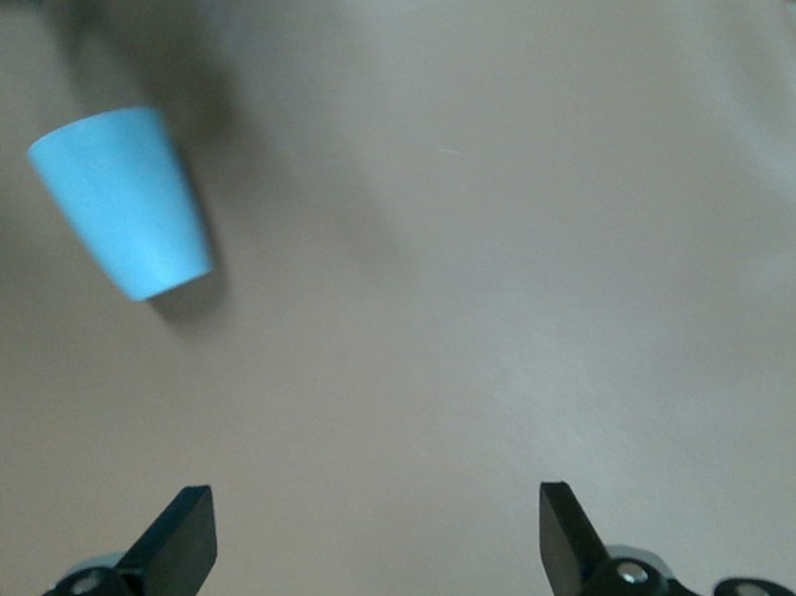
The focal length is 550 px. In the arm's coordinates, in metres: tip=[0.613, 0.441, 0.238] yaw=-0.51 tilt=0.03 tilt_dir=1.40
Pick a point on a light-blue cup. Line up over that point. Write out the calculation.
Light-blue cup: pixel (107, 167)
Spot straight below the gripper: (399, 347)
Gap right in the image ≈ -0.169 m
Gap up in the image ≈ 0.121 m
Image right, in the arm's axes = (cos(yaw), sin(yaw)) = (cos(-0.51), sin(-0.51)) = (0.873, -0.488)
Image up, in the arm's axes = (-sin(yaw), cos(yaw)) = (0.488, 0.873)
Move = gap right × image right + gap up × image up = -0.169 × (0.873, -0.488) + 0.121 × (0.488, 0.873) = (-0.088, 0.188) m
New position = tip + move = (0.613, 0.441) + (-0.088, 0.188) = (0.525, 0.629) m
Distance to move = √((-0.088)² + 0.188²) = 0.208 m
Already lined up (within 0.02 m)? 0.208 ≥ 0.02, so no
